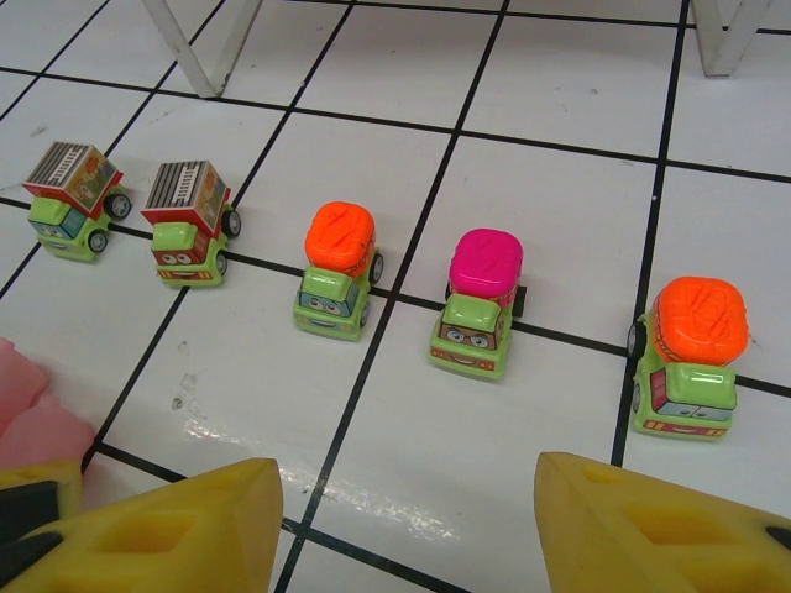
Prompt: With the photo rotated by one half turn, is the rounded pink plastic pig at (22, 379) to the right or left of the orange-topped vehicle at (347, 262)?
Response: right

Prompt: In 'from the camera, the pink-topped truck is on the ___ of the rounded pink plastic pig', which option is correct, right or left?
Response: right

Prompt: If a visual-servo error is the pink-topped truck's pixel position minus the orange-topped vehicle's, does the x part of that error point right or left?
Response: right

